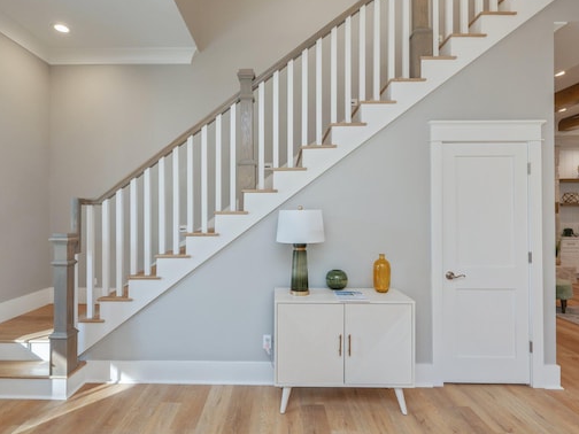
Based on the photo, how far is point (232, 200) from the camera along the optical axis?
10.3 feet

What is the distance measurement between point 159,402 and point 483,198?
10.0 ft

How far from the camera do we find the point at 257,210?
9.88 feet

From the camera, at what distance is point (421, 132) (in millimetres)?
3087

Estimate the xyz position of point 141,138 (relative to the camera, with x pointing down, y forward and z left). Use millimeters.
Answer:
(-921, 4144, 1728)

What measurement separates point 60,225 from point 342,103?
3.58 meters

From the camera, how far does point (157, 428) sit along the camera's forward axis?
7.88ft

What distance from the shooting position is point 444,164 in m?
3.09

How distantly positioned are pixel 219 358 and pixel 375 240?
5.37 feet

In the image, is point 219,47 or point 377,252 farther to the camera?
point 219,47

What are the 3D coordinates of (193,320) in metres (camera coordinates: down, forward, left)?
(0.87, 3.03, 0.81)

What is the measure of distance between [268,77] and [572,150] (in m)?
8.27

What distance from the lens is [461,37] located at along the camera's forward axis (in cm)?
306

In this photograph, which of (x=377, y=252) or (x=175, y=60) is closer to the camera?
(x=377, y=252)

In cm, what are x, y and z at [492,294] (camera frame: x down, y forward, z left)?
(64, 312, -167)

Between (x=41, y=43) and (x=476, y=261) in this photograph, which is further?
(x=41, y=43)

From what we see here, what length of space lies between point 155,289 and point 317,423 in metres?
1.60

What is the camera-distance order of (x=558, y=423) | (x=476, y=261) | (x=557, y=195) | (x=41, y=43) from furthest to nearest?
(x=557, y=195), (x=41, y=43), (x=476, y=261), (x=558, y=423)

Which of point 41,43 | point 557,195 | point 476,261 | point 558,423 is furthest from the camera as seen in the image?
point 557,195

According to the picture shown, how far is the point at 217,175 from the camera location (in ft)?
9.96

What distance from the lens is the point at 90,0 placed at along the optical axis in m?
2.98

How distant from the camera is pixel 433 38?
316cm

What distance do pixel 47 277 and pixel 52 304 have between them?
32 centimetres
